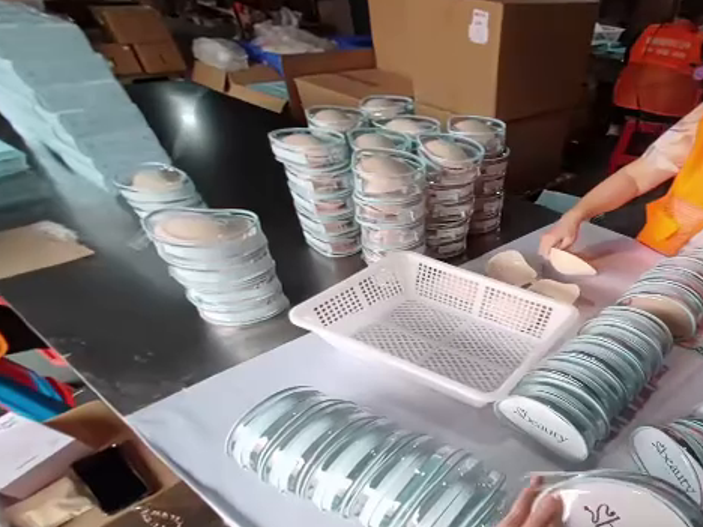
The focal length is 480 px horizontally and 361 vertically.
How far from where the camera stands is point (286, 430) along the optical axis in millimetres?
628

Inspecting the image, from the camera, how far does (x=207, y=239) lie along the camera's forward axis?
3.045 feet

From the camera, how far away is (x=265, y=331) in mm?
1107

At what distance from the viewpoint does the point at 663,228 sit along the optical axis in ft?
3.31

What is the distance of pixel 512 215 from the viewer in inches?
108.31

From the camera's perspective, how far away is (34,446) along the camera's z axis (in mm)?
1070

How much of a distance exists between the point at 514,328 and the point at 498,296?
8.9 centimetres

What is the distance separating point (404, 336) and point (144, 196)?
29.65 inches

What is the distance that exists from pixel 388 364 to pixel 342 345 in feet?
0.31

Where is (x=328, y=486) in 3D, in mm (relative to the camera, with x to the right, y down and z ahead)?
(-35, 355, 561)

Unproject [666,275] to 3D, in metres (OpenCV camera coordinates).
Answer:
(0.609, 0.013, 0.831)

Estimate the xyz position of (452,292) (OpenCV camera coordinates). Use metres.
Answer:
(0.197, 0.072, 0.959)

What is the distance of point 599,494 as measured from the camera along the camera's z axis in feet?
1.04

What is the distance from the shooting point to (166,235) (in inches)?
36.84

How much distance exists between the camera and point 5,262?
1.38 m
